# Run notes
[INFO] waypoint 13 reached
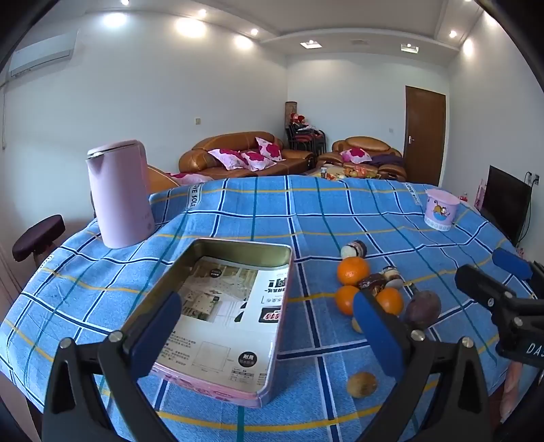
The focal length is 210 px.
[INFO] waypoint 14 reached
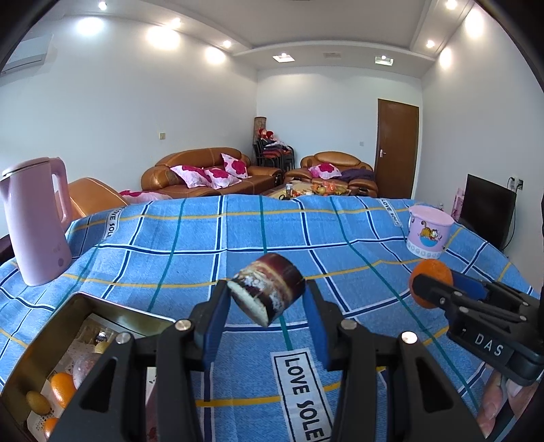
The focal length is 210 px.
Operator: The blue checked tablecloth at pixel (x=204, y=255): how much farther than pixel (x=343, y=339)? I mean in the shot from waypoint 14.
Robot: Roughly 0.249 meters
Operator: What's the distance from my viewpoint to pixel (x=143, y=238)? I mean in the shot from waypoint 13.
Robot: Roughly 0.395 meters
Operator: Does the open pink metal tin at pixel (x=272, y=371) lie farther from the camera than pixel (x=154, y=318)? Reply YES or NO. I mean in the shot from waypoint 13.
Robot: YES
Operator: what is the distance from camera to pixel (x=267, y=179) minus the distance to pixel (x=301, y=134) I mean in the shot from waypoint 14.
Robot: Roughly -0.869 meters
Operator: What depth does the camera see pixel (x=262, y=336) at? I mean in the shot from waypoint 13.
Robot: Roughly 0.206 meters
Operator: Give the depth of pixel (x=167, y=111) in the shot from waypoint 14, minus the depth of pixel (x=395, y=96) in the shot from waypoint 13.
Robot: -0.617 meters
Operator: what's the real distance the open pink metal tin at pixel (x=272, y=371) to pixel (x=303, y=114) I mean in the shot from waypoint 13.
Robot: Roughly 4.765 meters
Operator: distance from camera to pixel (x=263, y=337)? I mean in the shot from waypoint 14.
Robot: Roughly 0.186 meters
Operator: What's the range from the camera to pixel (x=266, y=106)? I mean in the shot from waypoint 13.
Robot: Roughly 3.480 meters
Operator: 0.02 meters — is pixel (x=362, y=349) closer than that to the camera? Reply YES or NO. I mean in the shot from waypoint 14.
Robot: NO
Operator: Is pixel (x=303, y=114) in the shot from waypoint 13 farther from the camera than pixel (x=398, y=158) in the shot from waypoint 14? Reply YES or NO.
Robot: YES
